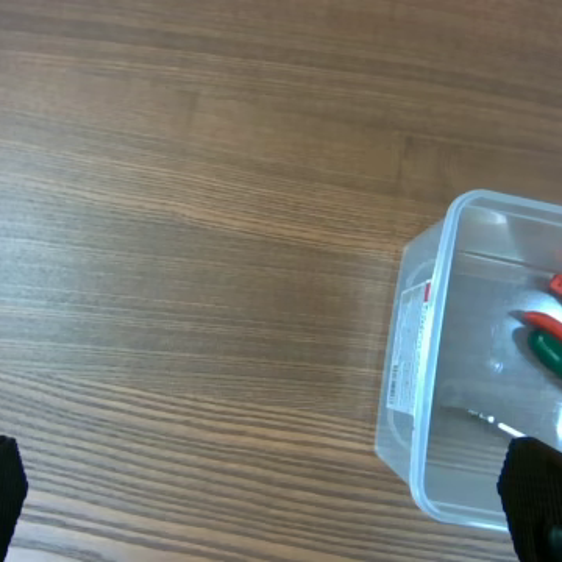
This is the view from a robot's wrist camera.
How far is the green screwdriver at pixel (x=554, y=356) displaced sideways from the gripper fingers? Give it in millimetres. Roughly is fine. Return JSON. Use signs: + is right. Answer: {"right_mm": 213}
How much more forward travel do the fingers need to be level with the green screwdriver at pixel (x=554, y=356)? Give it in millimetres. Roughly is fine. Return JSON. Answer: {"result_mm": 240}
